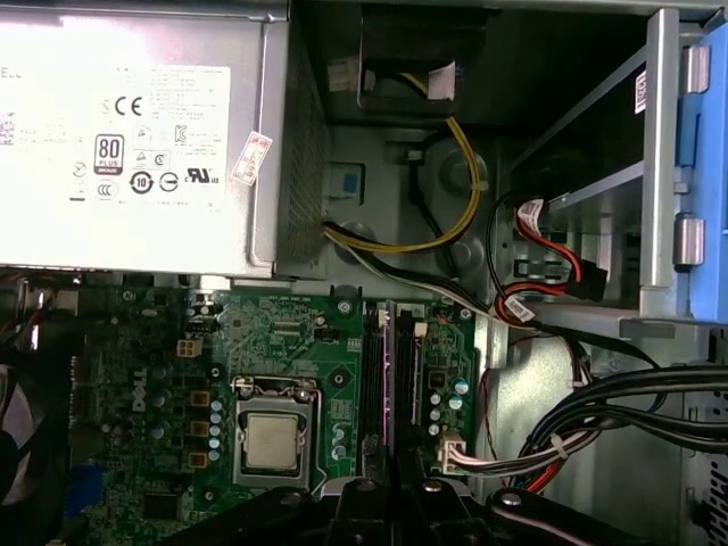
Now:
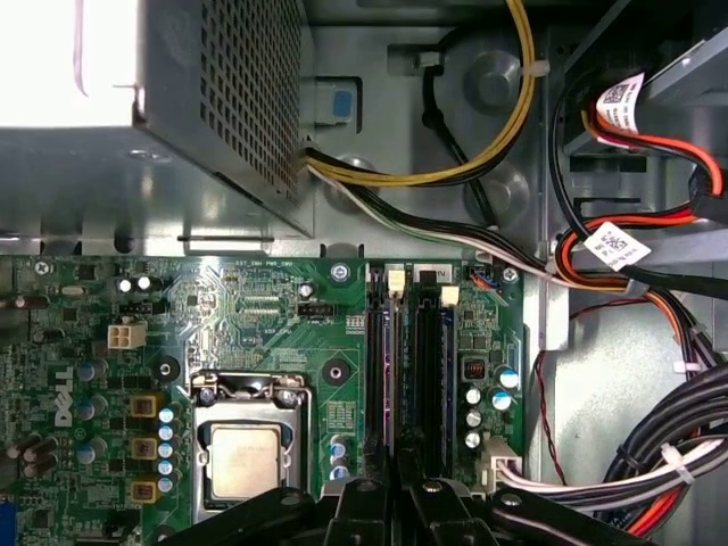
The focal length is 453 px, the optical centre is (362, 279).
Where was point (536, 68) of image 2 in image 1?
[480, 185]
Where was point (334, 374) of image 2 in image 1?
[338, 380]
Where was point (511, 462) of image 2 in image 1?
[458, 445]
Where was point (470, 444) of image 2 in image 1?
[432, 432]
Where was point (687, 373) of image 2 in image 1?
[573, 388]
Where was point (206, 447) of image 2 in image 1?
[244, 429]
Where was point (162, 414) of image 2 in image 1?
[213, 404]
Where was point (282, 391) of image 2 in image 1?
[300, 391]
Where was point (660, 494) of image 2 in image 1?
[548, 464]
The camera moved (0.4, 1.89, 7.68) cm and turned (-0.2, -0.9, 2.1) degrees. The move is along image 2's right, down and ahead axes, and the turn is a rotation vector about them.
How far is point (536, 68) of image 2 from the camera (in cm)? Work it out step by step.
Match in image 1: (480, 185)
Lens distortion: small
Without the rotation = (480, 185) rotated by (0.2, 0.9, -2.1) degrees = (484, 179)
Shift in y = 179 − 68 = 111 px
Pixels from centre = 179 − 279 = -100 px
Depth = (focal length × move down − pixels from centre × move ahead) ÷ shift = (453 × 1.89 − (-100) × 7.68) ÷ 111 = (856.17 − (-768)) ÷ 111 = 1624.17 ÷ 111 = 14.6 cm
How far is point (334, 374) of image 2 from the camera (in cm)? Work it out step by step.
Match in image 1: (338, 380)
Lens distortion: small
Without the rotation = (338, 380) rotated by (0.2, 0.9, -2.1) degrees = (349, 379)
Shift in x = 349 − 334 = 15 px
Pixels from centre = 349 − 362 = -13 px
Depth = (focal length × move right − pixels from centre × move ahead) ÷ shift = (453 × 0.4 − (-13) × 7.68) ÷ 15 = (181.2 − (-99.84)) ÷ 15 = 281.04 ÷ 15 = 18.7 cm
